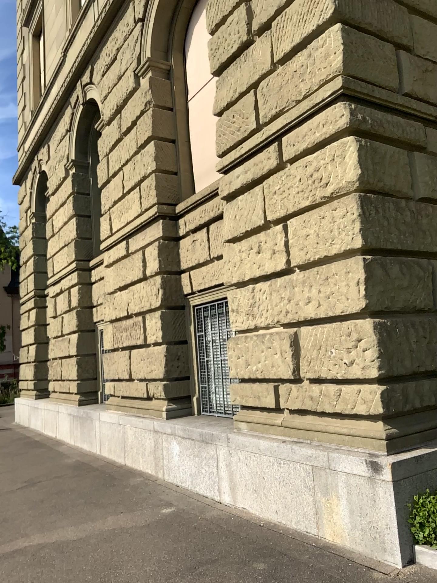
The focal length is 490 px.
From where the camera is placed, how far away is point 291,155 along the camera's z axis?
14.9ft

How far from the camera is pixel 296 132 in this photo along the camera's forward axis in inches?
179

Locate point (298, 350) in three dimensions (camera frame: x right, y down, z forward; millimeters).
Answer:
(714, 580, 4312)

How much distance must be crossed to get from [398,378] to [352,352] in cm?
45

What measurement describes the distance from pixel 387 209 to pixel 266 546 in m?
2.88

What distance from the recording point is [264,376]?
15.4 ft

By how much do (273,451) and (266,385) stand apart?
63 centimetres

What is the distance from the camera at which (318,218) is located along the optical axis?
4.18 meters

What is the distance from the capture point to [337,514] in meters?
3.71

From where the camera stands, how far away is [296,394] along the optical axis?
14.3 feet

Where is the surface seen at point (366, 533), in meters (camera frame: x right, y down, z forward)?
(1.04, 1.74, 3.42)

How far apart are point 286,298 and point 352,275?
76cm

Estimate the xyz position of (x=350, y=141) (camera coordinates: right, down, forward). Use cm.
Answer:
(111, -120, 406)

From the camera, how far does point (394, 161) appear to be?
4336 mm

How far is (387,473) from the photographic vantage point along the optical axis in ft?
11.1

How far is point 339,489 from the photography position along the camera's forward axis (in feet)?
12.2
